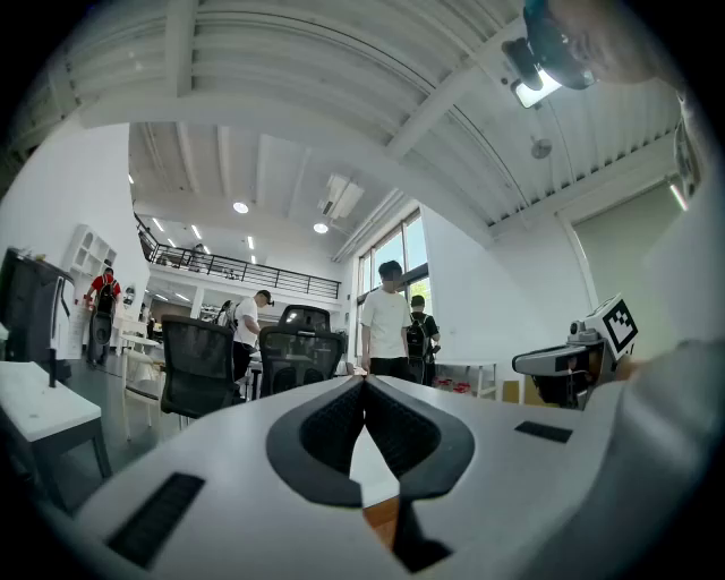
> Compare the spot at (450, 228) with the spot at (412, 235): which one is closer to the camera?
The spot at (450, 228)
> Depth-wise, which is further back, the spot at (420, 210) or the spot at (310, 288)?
The spot at (310, 288)
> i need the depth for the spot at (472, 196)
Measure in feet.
About 5.6 ft
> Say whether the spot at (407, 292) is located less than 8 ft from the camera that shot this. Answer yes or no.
No
